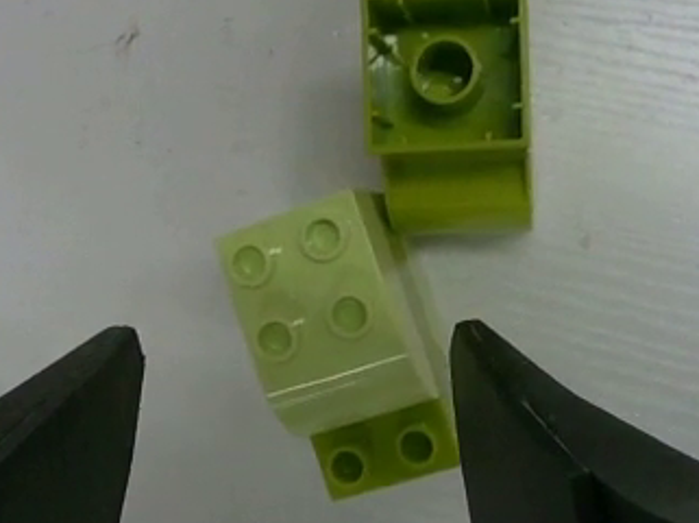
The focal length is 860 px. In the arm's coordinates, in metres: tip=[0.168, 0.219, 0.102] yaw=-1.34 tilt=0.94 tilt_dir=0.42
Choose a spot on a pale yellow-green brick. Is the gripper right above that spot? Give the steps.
Pale yellow-green brick: pixel (325, 308)
Going straight down, the gripper lands at: (327, 331)
Error right in the picture ≈ 0.000 m
Error up in the picture ≈ 0.004 m
Picture right, in the arm's axes = (cos(yaw), sin(yaw)) = (cos(-1.34), sin(-1.34)) = (0.229, -0.973)
Picture up, in the arm's axes = (-sin(yaw), cos(yaw)) = (0.973, 0.229)
Move = error right × picture right + error up × picture up = 0.000 × (0.229, -0.973) + 0.004 × (0.973, 0.229) = (0.004, 0.001) m
Target = tip + move = (0.168, 0.219) + (0.004, 0.001) = (0.172, 0.220) m
Distance to move = √(0.004² + 0.001²) = 0.004 m
Lined up (within 0.02 m)? 0.004 < 0.02, so yes
